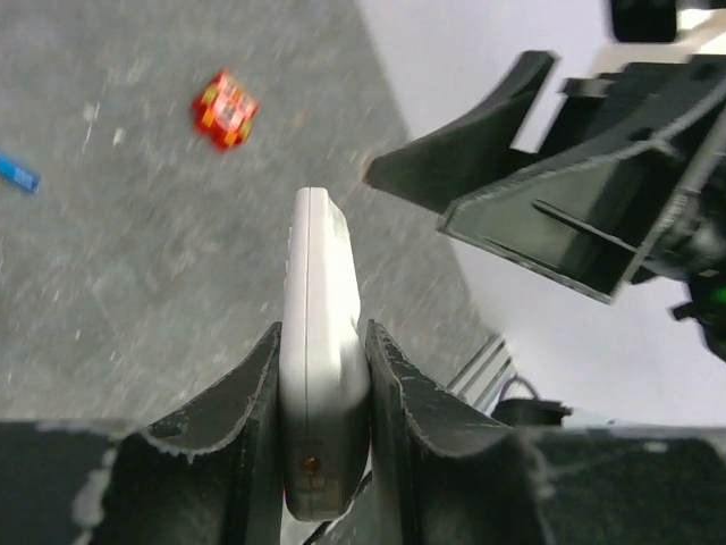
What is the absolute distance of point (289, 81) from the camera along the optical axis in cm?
55.8

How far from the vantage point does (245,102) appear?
45.8 centimetres

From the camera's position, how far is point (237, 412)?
8.1cm

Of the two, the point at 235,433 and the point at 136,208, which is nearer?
the point at 235,433

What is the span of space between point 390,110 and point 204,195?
0.42m

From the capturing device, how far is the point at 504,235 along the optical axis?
0.19 m

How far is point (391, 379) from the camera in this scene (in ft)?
0.32

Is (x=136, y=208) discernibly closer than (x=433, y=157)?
No

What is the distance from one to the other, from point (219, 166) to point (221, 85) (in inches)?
2.95

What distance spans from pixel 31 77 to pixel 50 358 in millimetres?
191

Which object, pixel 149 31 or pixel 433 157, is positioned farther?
pixel 149 31

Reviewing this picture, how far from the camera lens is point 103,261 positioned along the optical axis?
32.4 centimetres

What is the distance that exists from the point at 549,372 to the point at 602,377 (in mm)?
77

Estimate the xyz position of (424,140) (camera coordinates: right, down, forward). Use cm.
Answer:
(3.1, -6.7, 24.9)

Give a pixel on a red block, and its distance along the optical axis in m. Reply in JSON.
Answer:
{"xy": [225, 109], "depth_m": 0.433}

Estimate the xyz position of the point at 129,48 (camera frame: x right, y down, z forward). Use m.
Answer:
(-0.192, -0.185, 0.390)

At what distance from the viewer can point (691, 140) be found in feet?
0.63

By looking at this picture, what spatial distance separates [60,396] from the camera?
0.28 metres
